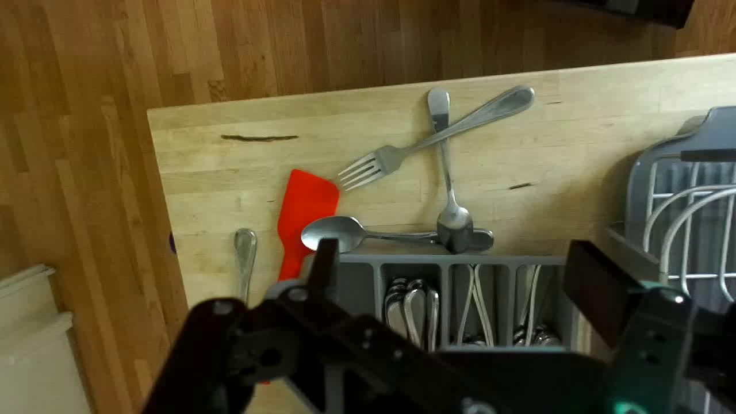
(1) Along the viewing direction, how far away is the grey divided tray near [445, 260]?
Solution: The camera is 0.394 metres from the grey divided tray near [445, 260].
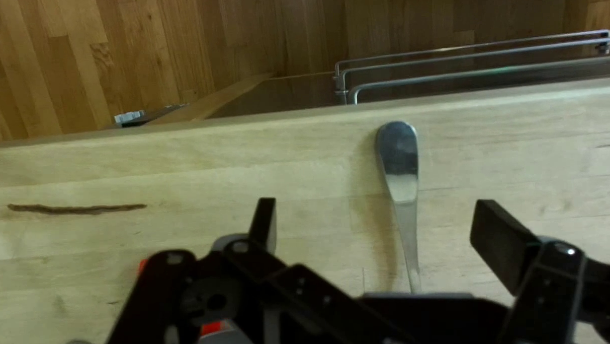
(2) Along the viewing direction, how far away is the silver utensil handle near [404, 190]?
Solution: The camera is 0.193 metres from the silver utensil handle near [404, 190].
